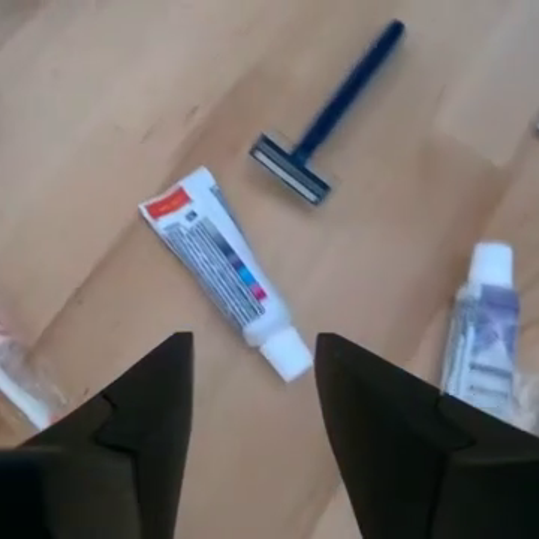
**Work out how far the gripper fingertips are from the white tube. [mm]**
95 mm.

